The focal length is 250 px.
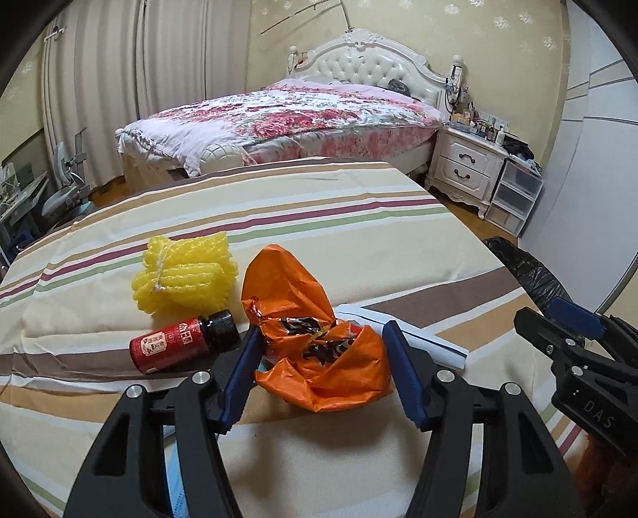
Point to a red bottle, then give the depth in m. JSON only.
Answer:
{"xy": [181, 343], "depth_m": 0.117}

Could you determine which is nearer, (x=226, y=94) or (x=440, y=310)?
(x=440, y=310)

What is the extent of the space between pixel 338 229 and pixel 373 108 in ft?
3.66

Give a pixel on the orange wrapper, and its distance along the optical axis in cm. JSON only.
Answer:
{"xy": [319, 358], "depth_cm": 10.1}

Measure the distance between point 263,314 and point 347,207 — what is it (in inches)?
7.03

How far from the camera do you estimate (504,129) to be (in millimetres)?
1320

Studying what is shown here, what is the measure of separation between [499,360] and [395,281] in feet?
0.34

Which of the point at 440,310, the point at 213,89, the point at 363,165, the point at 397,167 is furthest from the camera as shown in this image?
the point at 213,89

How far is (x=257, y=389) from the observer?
0.403 ft

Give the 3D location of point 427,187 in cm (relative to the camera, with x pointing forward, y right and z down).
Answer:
(169.8, 81.2, -62.5)

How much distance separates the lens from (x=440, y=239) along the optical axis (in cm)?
22.7

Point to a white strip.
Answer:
[411, 338]

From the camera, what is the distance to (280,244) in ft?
0.69

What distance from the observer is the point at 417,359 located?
0.266 feet

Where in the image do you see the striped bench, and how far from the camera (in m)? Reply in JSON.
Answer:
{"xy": [319, 224], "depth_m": 0.233}

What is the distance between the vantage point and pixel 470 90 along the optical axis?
132.7cm

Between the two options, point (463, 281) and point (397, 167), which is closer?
point (463, 281)

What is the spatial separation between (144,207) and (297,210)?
21.2 centimetres

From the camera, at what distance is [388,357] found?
0.10 m

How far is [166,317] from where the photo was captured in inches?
5.81

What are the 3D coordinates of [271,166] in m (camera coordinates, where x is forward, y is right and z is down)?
(0.330, -0.075, -0.147)
